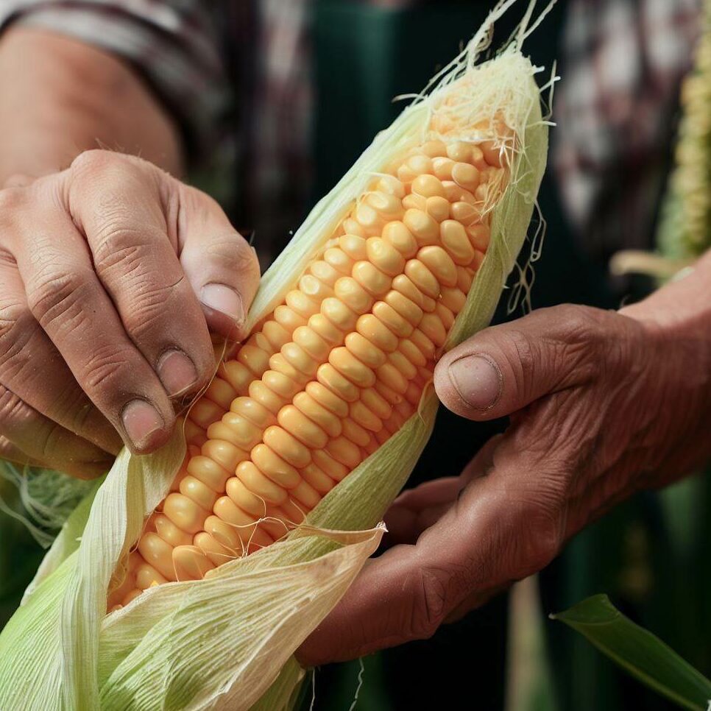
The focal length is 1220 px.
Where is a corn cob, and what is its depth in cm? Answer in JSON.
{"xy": [326, 365], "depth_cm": 32.3}
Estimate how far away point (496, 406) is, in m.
0.333
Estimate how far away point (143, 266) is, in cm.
31.4
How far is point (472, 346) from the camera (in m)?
0.331
